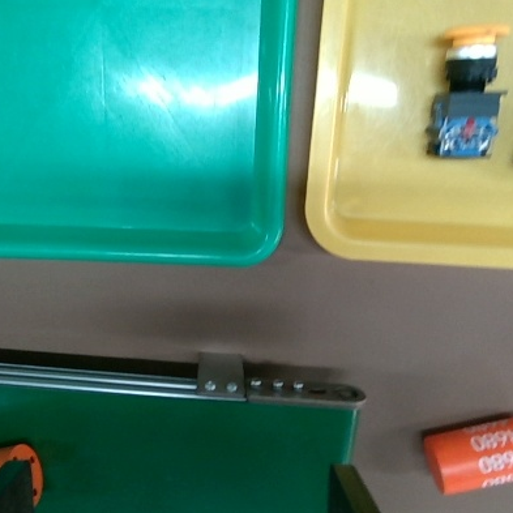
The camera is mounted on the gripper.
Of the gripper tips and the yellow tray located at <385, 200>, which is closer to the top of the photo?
The yellow tray located at <385, 200>
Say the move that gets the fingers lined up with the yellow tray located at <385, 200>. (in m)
Right: 0.133 m / up: 0.103 m
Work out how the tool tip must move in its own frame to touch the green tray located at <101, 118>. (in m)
Left: 0.070 m / up: 0.159 m / forward: 0.210 m
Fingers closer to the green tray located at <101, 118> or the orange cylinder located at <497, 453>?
The green tray
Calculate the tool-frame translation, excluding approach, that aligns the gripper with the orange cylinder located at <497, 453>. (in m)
Right: 0.228 m / down: 0.089 m
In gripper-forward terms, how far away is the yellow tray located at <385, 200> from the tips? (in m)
0.211 m
